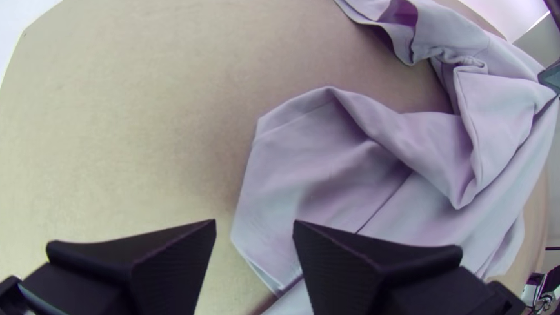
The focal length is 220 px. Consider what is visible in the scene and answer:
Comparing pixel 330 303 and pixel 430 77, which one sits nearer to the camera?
pixel 330 303

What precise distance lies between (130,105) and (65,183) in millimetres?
83

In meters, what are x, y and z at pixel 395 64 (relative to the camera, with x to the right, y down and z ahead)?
(0.105, -0.083, 0.168)

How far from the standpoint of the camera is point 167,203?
4.80 inches

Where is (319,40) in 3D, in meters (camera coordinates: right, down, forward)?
(0.034, -0.093, 0.159)

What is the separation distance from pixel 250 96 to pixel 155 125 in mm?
66

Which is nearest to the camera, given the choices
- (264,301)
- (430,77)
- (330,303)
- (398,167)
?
(330,303)

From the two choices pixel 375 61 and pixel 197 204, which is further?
pixel 375 61

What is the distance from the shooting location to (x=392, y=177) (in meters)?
0.144

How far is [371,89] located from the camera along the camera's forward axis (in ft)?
0.518

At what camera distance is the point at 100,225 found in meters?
0.111

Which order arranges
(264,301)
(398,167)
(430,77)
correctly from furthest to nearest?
1. (430,77)
2. (398,167)
3. (264,301)

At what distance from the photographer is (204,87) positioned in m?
0.138

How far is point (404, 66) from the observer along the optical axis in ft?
0.559

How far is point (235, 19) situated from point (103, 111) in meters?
0.125

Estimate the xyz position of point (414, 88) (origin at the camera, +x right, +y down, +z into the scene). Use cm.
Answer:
(12.2, -6.2, 16.7)

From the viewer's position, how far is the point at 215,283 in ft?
0.386

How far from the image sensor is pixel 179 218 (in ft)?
0.398

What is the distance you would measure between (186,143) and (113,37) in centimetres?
13.3

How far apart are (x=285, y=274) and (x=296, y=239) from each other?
0.035 meters

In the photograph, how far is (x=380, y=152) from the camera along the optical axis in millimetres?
141
